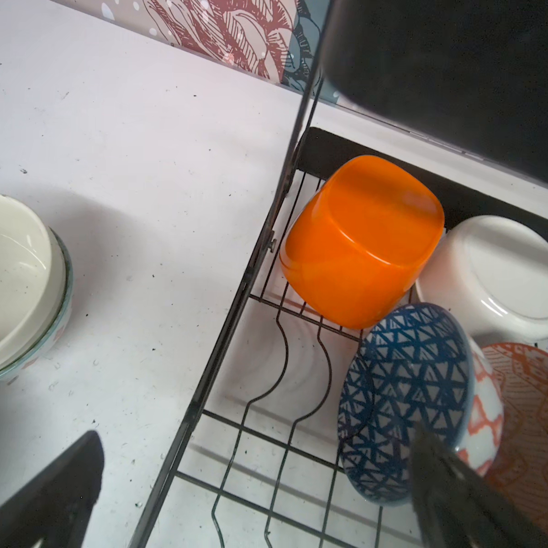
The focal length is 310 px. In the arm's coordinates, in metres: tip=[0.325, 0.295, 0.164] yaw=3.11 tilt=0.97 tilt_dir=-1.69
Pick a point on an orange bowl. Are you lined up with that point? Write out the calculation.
Orange bowl: pixel (361, 242)
Spot straight below the gripper: (226, 447)
Error right in the image ≈ 0.077 m
Error up in the image ≈ 0.109 m
Image right, in the arm's axes = (cos(yaw), sin(yaw)) = (cos(3.11), sin(3.11)) = (-1.000, 0.032)
Image up, in the arm's axes = (-sin(yaw), cos(yaw)) = (-0.032, -1.000)
Move = error right · image right + error up · image up = 0.077 · (-1.000, 0.032) + 0.109 · (-0.032, -1.000) = (-0.080, -0.107) m
New position = tip + move = (0.325, 0.295) + (-0.080, -0.107) = (0.245, 0.188) m
Length of the move = √((-0.080)² + (-0.107)²) = 0.134 m
Lined up (within 0.02 m)? 0.134 ≥ 0.02, so no
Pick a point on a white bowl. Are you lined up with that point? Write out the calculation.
White bowl: pixel (504, 280)
Spot straight below the gripper: (226, 447)
Error right in the image ≈ 0.204 m
Error up in the image ≈ 0.105 m
Image right, in the arm's axes = (cos(yaw), sin(yaw)) = (cos(3.11), sin(3.11)) = (-1.000, 0.032)
Image up, in the arm's axes = (-sin(yaw), cos(yaw)) = (-0.032, -1.000)
Move = error right · image right + error up · image up = 0.204 · (-1.000, 0.032) + 0.105 · (-0.032, -1.000) = (-0.207, -0.098) m
New position = tip + move = (0.325, 0.295) + (-0.207, -0.098) = (0.118, 0.197) m
Length of the move = √((-0.207)² + (-0.098)²) = 0.229 m
Lined up (within 0.02 m)? 0.229 ≥ 0.02, so no
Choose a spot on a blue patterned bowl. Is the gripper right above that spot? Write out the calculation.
Blue patterned bowl: pixel (405, 394)
Spot straight below the gripper: (226, 447)
Error right in the image ≈ 0.134 m
Error up in the image ≈ 0.033 m
Image right, in the arm's axes = (cos(yaw), sin(yaw)) = (cos(3.11), sin(3.11)) = (-1.000, 0.032)
Image up, in the arm's axes = (-sin(yaw), cos(yaw)) = (-0.032, -1.000)
Move = error right · image right + error up · image up = 0.134 · (-1.000, 0.032) + 0.033 · (-0.032, -1.000) = (-0.135, -0.029) m
New position = tip + move = (0.325, 0.295) + (-0.135, -0.029) = (0.190, 0.266) m
Length of the move = √((-0.135)² + (-0.029)²) = 0.138 m
Lined up (within 0.02 m)? 0.138 ≥ 0.02, so no
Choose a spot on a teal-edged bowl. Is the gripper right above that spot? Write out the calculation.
Teal-edged bowl: pixel (61, 318)
Spot straight below the gripper: (226, 447)
Error right in the image ≈ -0.112 m
Error up in the image ≈ 0.069 m
Image right, in the arm's axes = (cos(yaw), sin(yaw)) = (cos(3.11), sin(3.11)) = (-1.000, 0.032)
Image up, in the arm's axes = (-sin(yaw), cos(yaw)) = (-0.032, -1.000)
Move = error right · image right + error up · image up = -0.112 · (-1.000, 0.032) + 0.069 · (-0.032, -1.000) = (0.110, -0.073) m
New position = tip + move = (0.325, 0.295) + (0.110, -0.073) = (0.435, 0.222) m
Length of the move = √(0.110² + (-0.073)²) = 0.132 m
Lined up (within 0.02 m)? 0.132 ≥ 0.02, so no
